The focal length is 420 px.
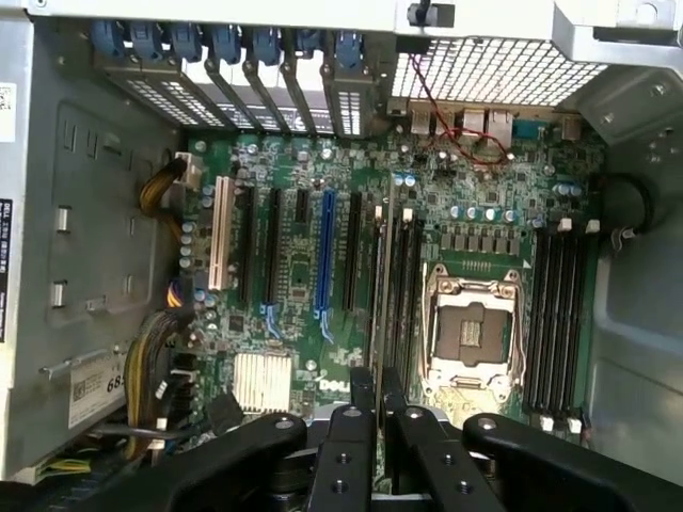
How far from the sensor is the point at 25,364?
19.4 cm

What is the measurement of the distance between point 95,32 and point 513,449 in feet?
0.82

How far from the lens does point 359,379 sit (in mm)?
140

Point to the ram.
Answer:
(386, 267)

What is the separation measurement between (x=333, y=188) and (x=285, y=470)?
253mm

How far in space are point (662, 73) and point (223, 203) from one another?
10.66 inches

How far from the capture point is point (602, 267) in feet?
1.04

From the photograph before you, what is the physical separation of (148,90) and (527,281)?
0.957ft

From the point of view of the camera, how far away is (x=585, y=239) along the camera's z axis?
0.31 meters

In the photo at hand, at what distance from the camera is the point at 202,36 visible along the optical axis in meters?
0.21

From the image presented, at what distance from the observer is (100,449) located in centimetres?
27.7

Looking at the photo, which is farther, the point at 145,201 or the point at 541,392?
the point at 541,392

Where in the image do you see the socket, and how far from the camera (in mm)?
[470,325], 321 mm

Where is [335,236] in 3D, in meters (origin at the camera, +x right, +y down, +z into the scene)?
(-0.004, -0.019, 0.327)

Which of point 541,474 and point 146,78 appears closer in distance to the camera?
point 541,474

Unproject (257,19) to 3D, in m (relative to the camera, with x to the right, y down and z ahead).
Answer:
(-0.035, -0.102, 0.176)

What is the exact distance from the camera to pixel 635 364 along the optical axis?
0.884 ft

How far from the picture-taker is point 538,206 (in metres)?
0.32

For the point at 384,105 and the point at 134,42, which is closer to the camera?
the point at 134,42
